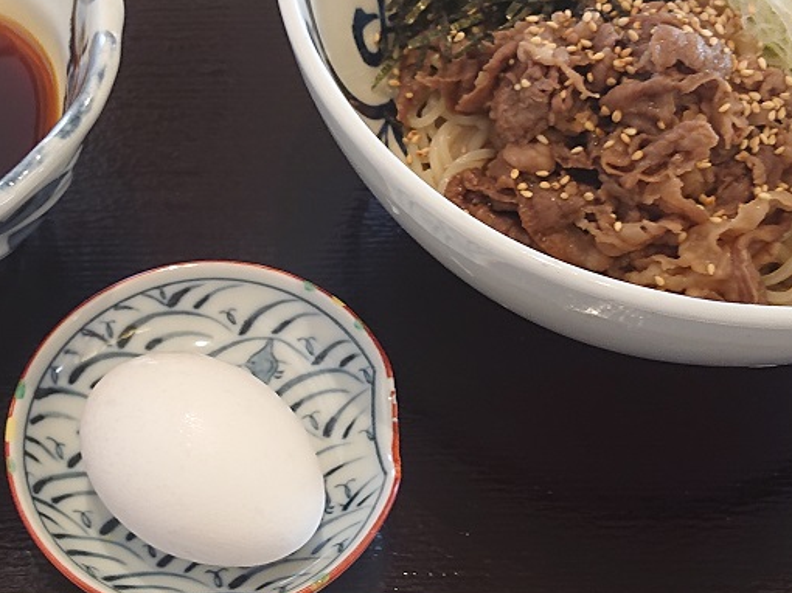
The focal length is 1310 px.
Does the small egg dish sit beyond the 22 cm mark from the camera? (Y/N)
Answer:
Y
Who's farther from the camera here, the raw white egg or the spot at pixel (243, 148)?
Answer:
My answer is the spot at pixel (243, 148).
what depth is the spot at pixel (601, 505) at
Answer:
I'd say 28.7 cm.
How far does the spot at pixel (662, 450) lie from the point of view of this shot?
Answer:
Estimated at 29.4 cm.
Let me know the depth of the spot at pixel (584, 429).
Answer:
Approximately 29.7 cm.
